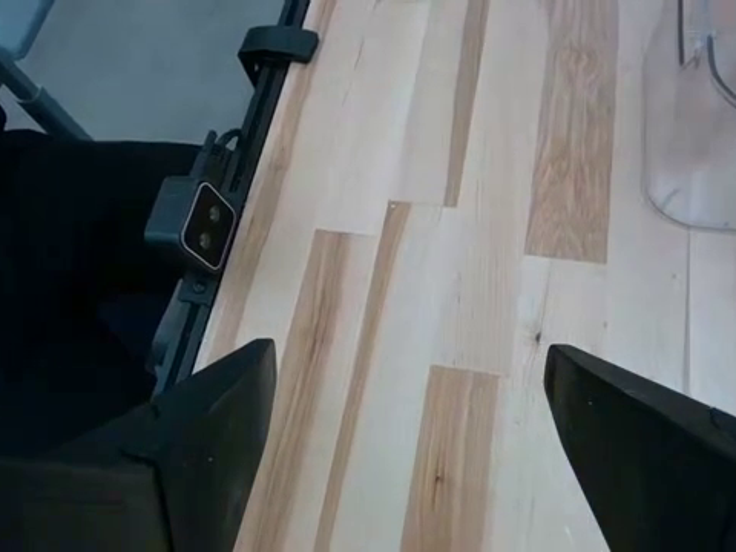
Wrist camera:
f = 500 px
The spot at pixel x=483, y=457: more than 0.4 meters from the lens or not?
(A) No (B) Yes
(A) No
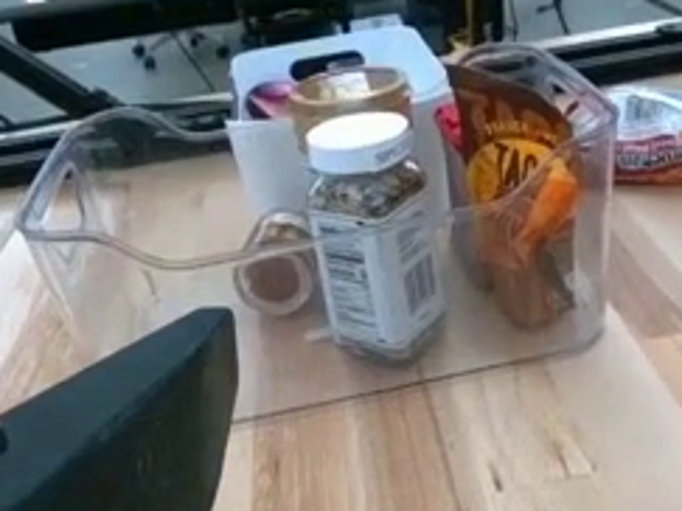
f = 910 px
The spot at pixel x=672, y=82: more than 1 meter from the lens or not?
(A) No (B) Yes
(A) No
